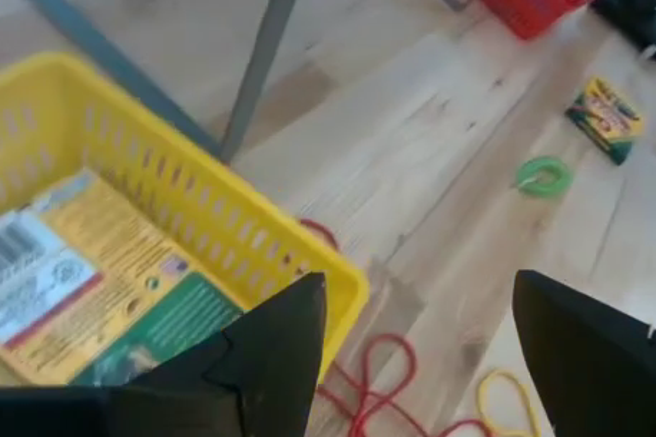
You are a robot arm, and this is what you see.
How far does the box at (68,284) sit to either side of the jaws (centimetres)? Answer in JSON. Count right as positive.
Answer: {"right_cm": -13.7}
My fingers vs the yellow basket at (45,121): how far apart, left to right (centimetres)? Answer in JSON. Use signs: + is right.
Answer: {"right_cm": -14.8}
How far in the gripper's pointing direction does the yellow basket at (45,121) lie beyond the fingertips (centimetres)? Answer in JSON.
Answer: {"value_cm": 9.1}
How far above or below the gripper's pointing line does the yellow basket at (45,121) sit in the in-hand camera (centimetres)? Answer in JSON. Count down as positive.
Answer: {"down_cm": -2.6}
